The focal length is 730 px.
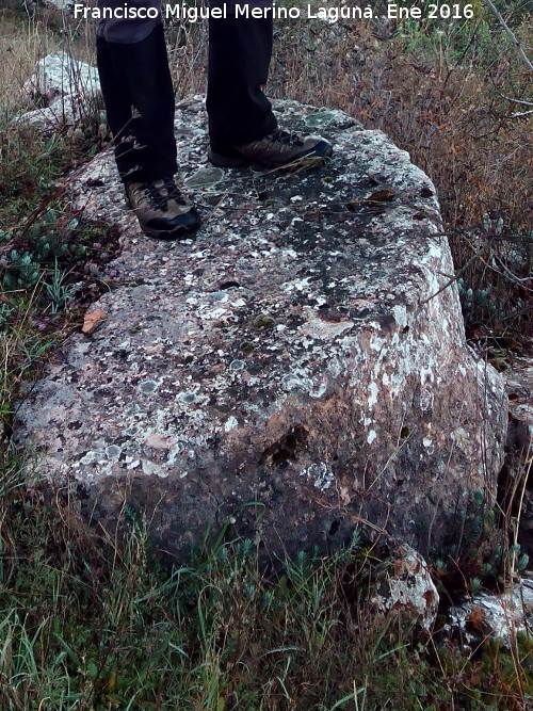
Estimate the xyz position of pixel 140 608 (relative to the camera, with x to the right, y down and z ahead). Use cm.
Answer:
(-31, 62, 178)

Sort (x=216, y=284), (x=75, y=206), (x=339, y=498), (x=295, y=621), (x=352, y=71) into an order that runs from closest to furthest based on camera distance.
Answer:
(x=295, y=621), (x=339, y=498), (x=216, y=284), (x=75, y=206), (x=352, y=71)

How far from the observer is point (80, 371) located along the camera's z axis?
2.29 m

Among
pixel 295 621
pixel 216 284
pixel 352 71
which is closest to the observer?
pixel 295 621

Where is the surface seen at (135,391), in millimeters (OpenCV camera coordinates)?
(-394, 109, 2199)

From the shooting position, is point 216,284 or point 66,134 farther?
point 66,134

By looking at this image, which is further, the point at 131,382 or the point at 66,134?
the point at 66,134

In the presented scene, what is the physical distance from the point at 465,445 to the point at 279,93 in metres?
3.16

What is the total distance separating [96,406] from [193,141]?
173 cm

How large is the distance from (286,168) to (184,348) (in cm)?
116

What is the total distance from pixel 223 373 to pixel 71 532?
25.0 inches

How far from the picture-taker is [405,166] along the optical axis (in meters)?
3.09

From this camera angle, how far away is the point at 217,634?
166 centimetres

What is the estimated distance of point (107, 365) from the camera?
2.30 metres

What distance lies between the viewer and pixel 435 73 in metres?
4.40

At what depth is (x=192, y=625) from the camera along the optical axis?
1.83 m

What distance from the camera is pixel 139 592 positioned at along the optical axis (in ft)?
5.85

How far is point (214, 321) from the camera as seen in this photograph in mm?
2402

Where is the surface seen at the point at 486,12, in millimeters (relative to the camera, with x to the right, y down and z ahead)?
(2106, -3284, 6973)

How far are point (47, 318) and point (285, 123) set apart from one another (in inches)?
65.1

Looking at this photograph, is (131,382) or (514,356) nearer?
(131,382)

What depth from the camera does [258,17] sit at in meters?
2.84

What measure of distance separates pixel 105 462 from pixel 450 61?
14.8 feet
